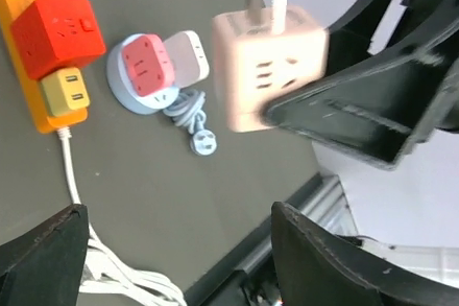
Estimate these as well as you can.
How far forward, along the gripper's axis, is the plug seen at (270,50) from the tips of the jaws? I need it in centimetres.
10.3 centimetres in the pointing direction.
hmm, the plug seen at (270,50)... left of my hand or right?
Right, judging by the image.
